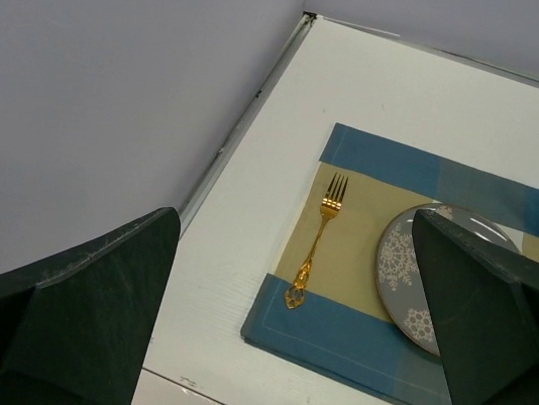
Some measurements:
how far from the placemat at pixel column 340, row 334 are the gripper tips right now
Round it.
37 centimetres

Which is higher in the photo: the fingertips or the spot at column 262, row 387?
the fingertips

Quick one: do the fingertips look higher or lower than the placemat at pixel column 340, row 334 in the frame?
higher

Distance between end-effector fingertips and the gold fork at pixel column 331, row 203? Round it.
42 centimetres

